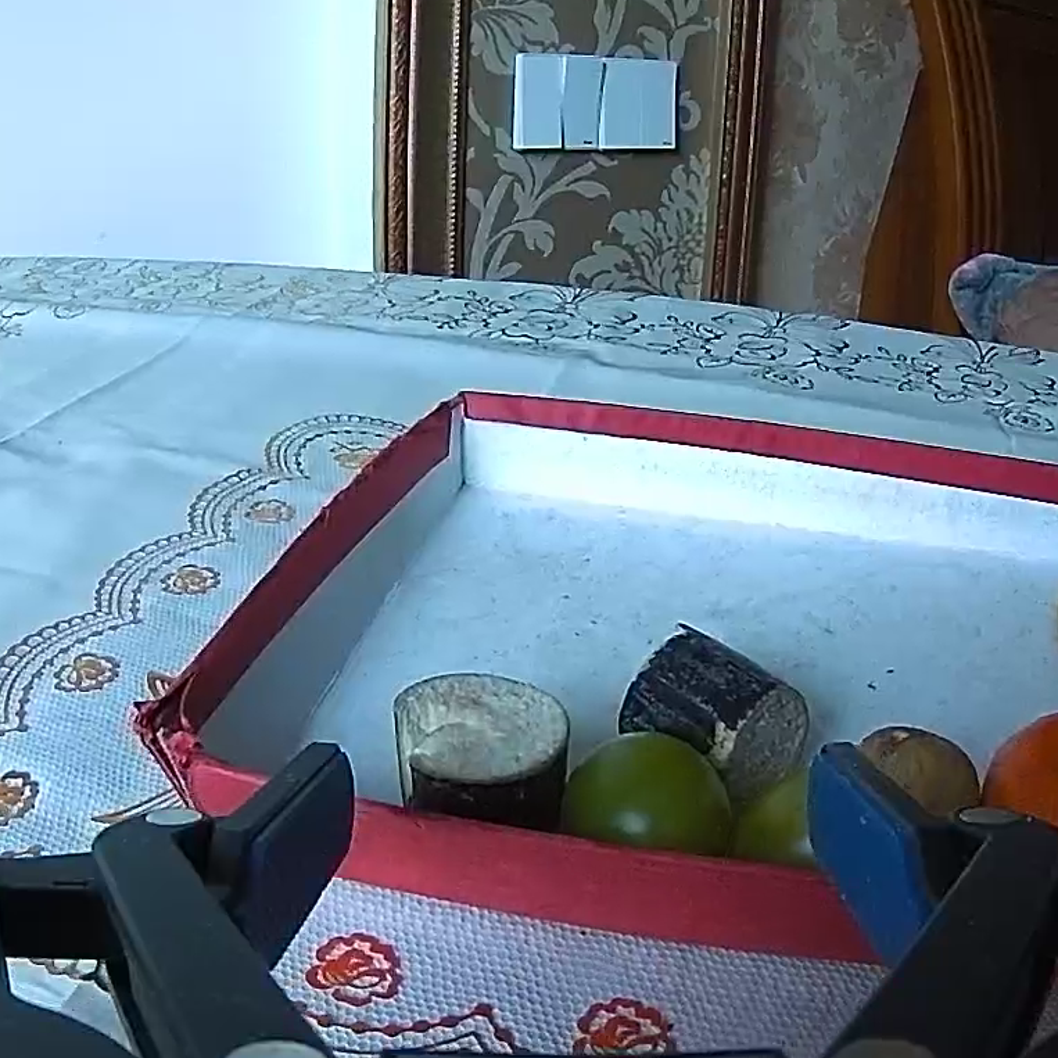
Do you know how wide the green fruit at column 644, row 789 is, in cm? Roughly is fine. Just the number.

3

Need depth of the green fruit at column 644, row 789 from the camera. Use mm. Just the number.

190

